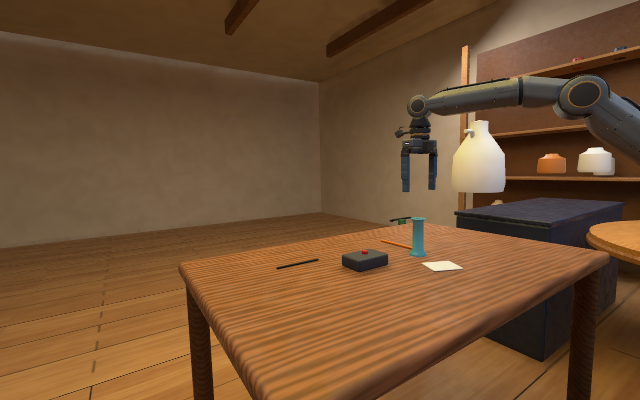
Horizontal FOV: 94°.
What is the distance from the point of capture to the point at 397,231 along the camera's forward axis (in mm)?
1500

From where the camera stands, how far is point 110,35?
15.369ft

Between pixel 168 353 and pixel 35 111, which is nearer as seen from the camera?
pixel 168 353

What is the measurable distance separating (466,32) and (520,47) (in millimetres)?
1046

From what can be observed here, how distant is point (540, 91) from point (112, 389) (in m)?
2.25

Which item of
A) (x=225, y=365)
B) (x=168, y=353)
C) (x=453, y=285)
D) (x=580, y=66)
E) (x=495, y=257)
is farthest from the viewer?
(x=580, y=66)

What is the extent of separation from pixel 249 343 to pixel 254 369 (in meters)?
0.08

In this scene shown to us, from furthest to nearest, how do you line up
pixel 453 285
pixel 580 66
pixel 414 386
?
1. pixel 580 66
2. pixel 414 386
3. pixel 453 285

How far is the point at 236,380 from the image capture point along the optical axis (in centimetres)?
161.8

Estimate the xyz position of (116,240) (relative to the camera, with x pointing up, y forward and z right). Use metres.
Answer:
(-0.680, 5.072, -3.418)

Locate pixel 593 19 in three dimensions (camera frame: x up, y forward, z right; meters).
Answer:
(1.765, 2.954, 2.675)

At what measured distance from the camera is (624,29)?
2.78 meters

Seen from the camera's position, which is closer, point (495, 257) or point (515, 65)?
point (495, 257)

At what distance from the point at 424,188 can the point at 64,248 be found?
5756 millimetres

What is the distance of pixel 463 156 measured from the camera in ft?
5.87

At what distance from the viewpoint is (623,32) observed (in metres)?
2.79

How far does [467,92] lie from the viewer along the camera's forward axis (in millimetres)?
924

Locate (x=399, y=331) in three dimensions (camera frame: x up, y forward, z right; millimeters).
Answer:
(-255, 586, 154)

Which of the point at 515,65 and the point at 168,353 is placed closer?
the point at 168,353

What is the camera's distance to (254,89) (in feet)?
22.07

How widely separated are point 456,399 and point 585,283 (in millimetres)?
813

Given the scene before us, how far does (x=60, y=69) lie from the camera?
493.0 cm

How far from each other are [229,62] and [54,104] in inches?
117.29
